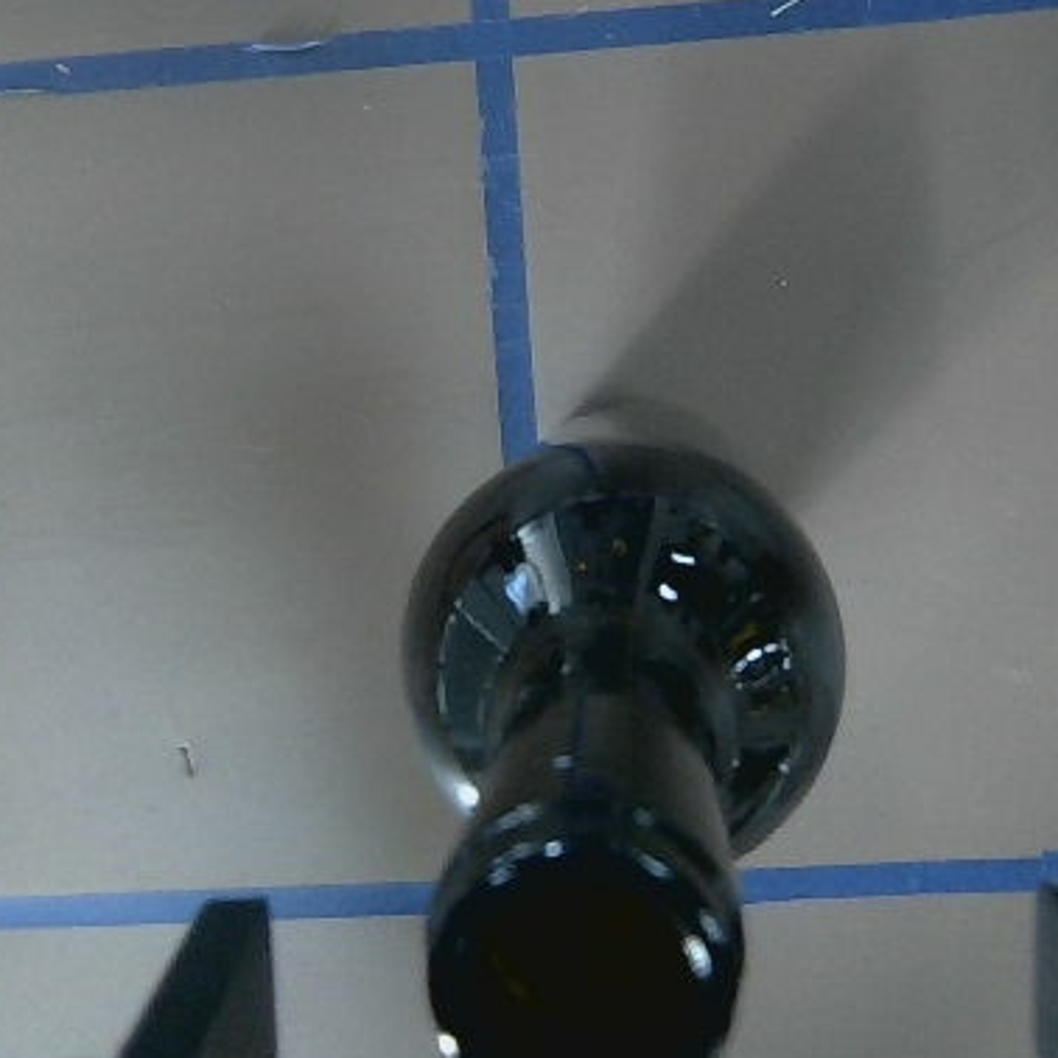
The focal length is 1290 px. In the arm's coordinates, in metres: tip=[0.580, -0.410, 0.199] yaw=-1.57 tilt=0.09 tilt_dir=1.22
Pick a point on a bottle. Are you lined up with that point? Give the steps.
Bottle: pixel (611, 673)
Where the gripper would land: (647, 923)
Error right in the image ≈ -0.005 m
Error up in the image ≈ 0.029 m
Image right, in the arm's axes = (cos(yaw), sin(yaw)) = (cos(-1.57), sin(-1.57)) = (0.001, -1.000)
Image up, in the arm's axes = (-sin(yaw), cos(yaw)) = (1.000, 0.001)
Move = error right × image right + error up × image up = -0.005 × (0.001, -1.000) + 0.029 × (1.000, 0.001) = (0.029, 0.005) m
Goal = tip + move = (0.580, -0.410) + (0.029, 0.005) = (0.609, -0.405) m
Length of the move = √(0.029² + 0.005²) = 0.029 m
Lined up (within 0.02 m)? 0.029 ≥ 0.02, so no
